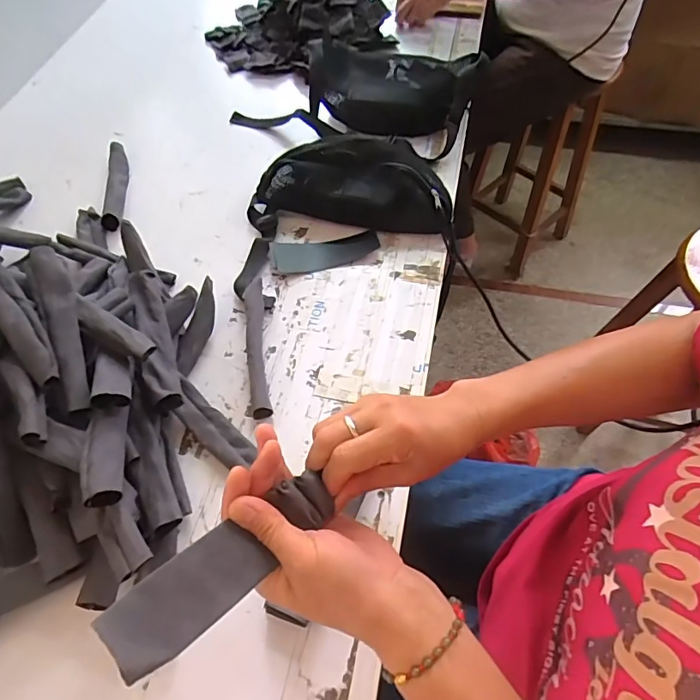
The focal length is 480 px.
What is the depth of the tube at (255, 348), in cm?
57.7
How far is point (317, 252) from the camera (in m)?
0.68
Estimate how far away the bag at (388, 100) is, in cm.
81.3
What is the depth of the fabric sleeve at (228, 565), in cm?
29.9
